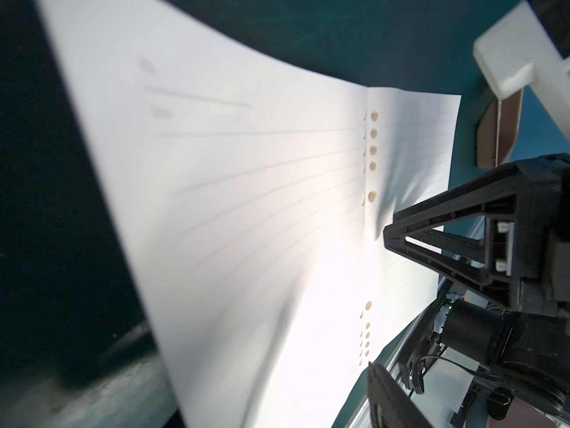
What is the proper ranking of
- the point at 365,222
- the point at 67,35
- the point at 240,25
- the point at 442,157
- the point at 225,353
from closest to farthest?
the point at 67,35
the point at 240,25
the point at 225,353
the point at 365,222
the point at 442,157

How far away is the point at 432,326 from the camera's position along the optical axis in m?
0.284

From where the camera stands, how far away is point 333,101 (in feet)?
0.396

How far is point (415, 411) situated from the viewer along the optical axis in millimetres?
63

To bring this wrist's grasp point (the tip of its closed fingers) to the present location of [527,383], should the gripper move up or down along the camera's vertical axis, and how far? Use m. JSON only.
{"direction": "down", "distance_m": 0.107}

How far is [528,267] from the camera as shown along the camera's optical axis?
0.113 metres

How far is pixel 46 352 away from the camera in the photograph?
0.079 metres

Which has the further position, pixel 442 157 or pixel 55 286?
pixel 442 157

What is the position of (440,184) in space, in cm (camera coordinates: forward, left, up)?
(23.0, -15.4, 2.7)

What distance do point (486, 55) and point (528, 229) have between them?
82 mm

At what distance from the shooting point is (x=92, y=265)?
82 mm

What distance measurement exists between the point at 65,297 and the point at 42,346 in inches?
0.63

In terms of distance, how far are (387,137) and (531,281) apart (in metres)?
0.108

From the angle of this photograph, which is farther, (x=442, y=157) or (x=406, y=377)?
(x=406, y=377)

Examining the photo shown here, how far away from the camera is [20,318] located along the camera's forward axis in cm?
7.4

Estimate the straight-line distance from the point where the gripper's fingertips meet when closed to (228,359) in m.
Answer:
0.045

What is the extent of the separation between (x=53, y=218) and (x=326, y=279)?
12.2 centimetres

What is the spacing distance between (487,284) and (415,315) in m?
0.151

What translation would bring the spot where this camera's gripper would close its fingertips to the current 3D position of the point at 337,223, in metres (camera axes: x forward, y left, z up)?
(0.048, -0.026, 0.050)

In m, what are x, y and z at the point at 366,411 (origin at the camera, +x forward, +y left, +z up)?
(0.234, -0.085, -0.191)

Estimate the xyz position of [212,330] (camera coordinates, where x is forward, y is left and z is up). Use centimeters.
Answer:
(11.1, 3.3, -5.1)

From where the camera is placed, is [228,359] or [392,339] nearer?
[228,359]

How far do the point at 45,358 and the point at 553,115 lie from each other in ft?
0.741

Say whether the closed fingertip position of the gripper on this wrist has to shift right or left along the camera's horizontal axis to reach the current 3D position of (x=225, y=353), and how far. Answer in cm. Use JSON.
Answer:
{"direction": "left", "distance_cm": 3.5}

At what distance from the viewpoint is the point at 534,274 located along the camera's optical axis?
0.112m

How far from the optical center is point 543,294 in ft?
0.364

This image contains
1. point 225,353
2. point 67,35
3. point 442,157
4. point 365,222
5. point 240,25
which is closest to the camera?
point 67,35
